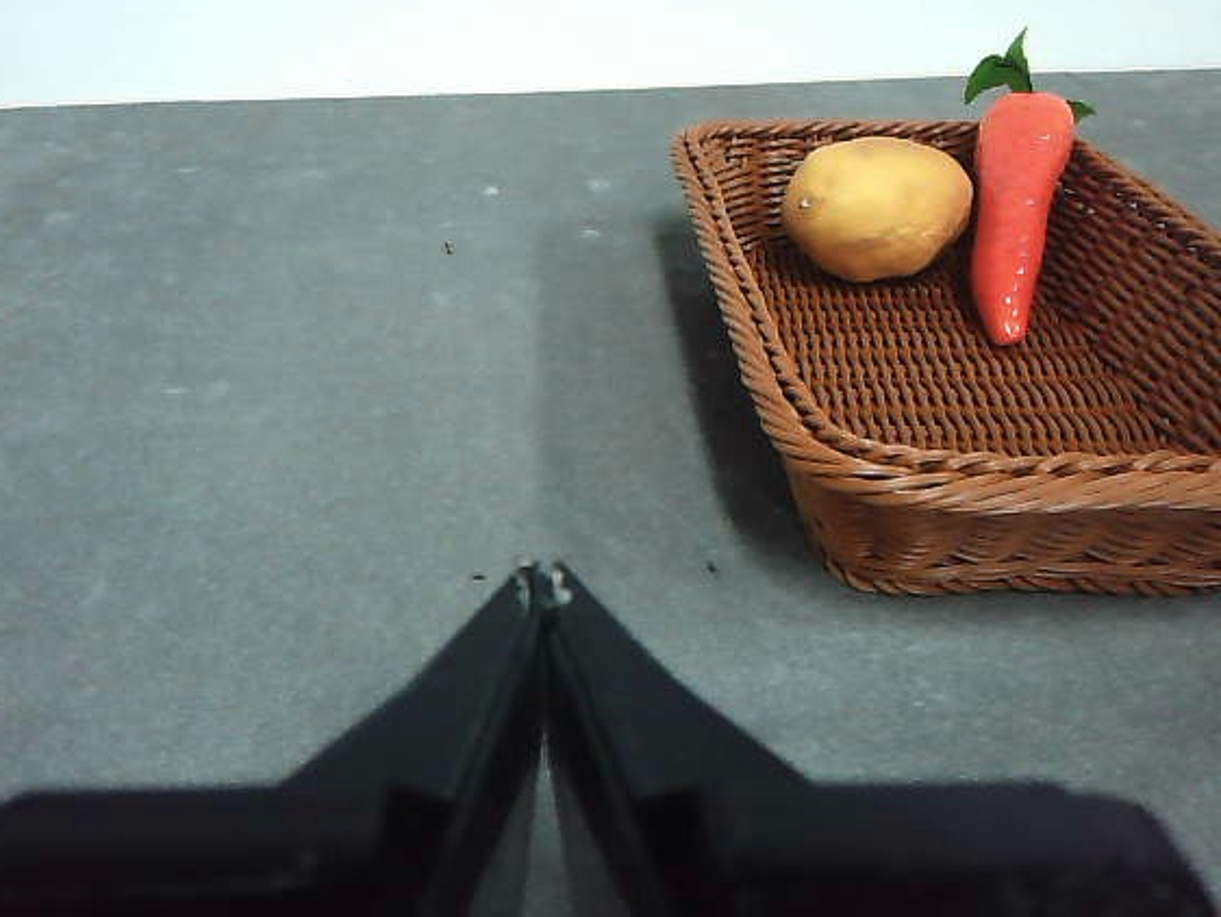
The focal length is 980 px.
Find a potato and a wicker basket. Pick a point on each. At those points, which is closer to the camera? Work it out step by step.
Potato: at (876, 205), depth ≈ 42.0 cm
Wicker basket: at (957, 461), depth ≈ 25.9 cm
Depths: 25.9 < 42.0
Closer: wicker basket
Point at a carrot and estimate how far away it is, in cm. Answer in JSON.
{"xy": [1030, 124], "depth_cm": 44.4}
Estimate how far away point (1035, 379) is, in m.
0.389
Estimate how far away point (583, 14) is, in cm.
71.8
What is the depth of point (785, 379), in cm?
30.1
